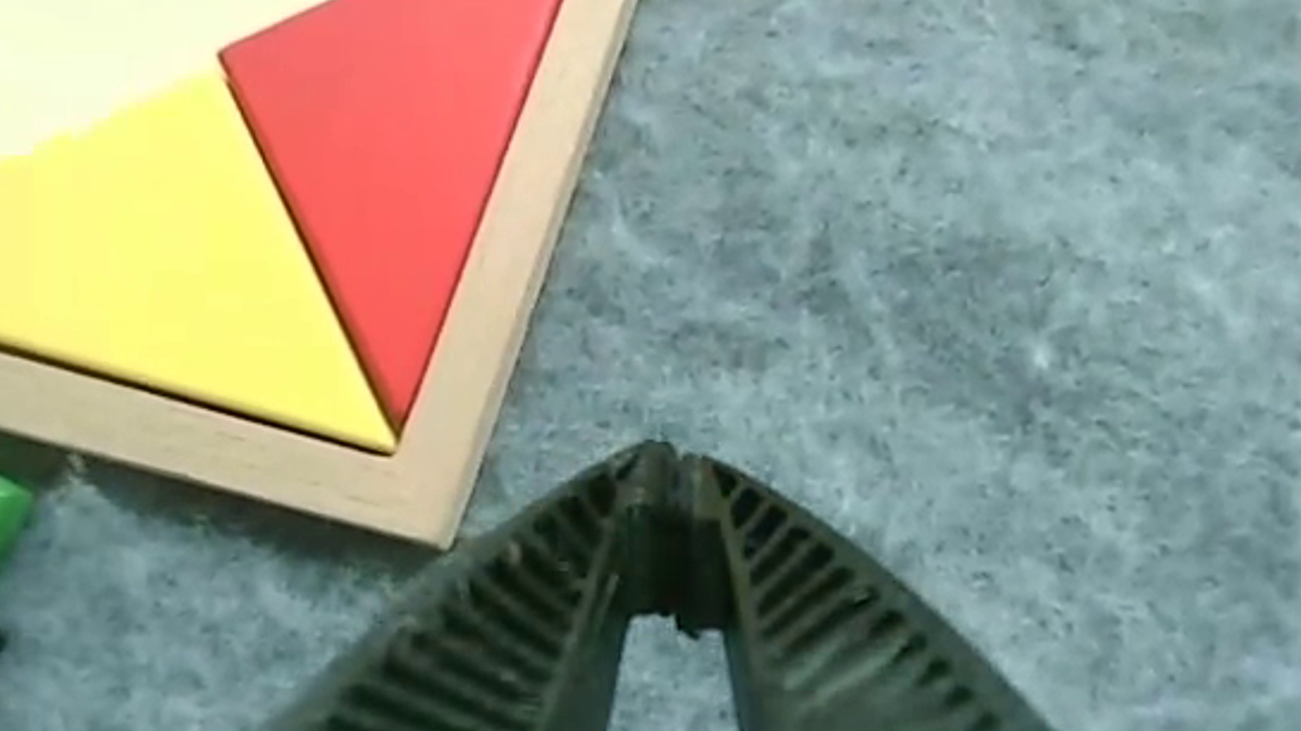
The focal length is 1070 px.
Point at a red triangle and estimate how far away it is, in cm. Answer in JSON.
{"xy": [423, 91], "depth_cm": 16.6}
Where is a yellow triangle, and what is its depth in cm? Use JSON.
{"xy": [149, 235], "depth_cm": 15.6}
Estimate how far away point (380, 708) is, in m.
0.085
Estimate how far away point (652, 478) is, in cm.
12.0
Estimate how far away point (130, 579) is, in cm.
14.8
